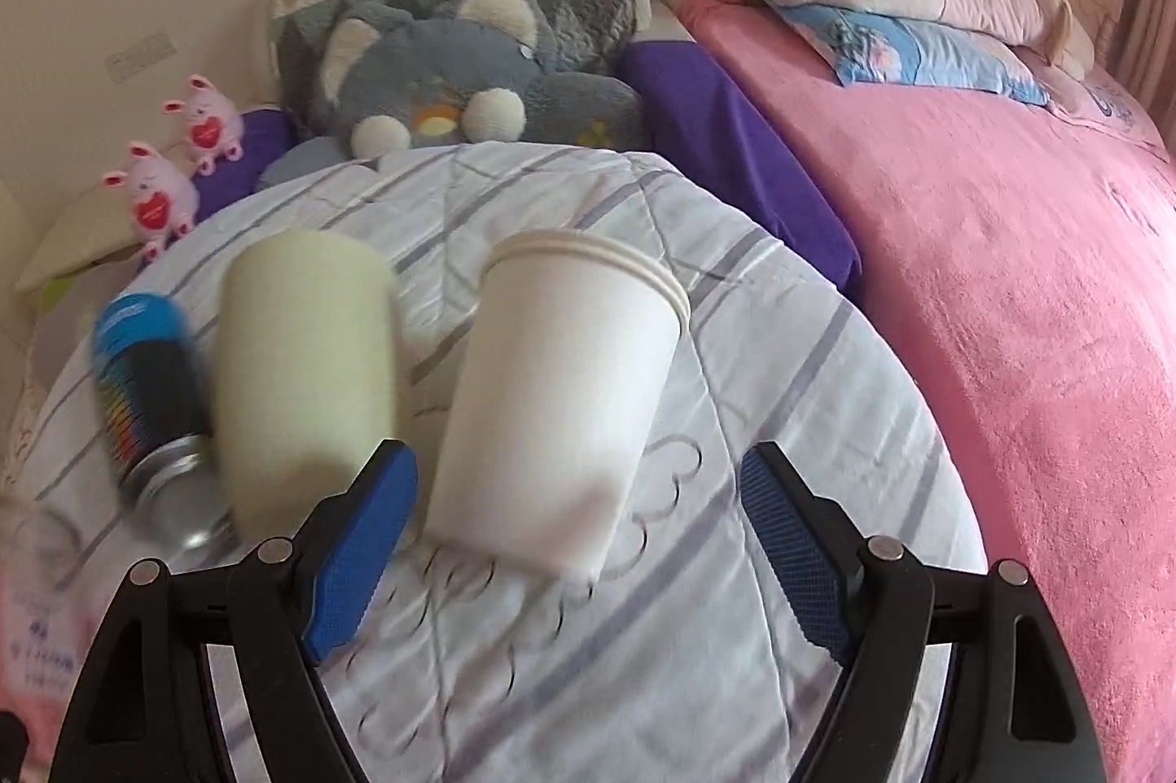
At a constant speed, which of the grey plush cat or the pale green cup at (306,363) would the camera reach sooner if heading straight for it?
the pale green cup
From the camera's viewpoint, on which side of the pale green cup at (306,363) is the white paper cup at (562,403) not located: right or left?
left
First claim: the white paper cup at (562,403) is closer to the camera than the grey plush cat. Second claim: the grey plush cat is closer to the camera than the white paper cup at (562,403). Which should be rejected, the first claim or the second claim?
the second claim
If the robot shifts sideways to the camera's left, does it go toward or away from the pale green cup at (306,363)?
toward
